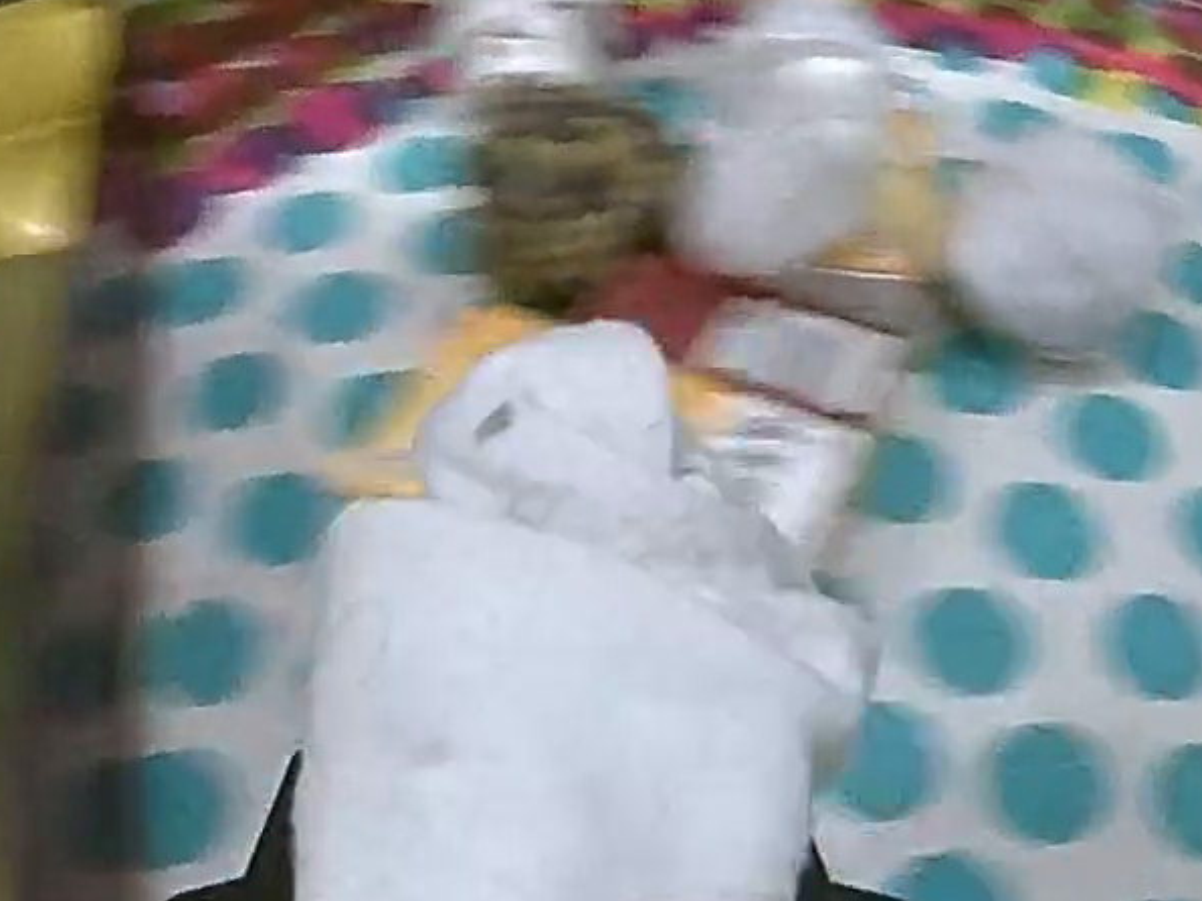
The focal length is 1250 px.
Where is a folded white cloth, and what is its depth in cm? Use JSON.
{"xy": [556, 778], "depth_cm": 9.2}
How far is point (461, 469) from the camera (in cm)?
10.7
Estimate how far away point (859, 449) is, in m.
0.225
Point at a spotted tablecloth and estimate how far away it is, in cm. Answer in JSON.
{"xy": [1162, 677], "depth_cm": 21.9}
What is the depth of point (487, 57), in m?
0.315
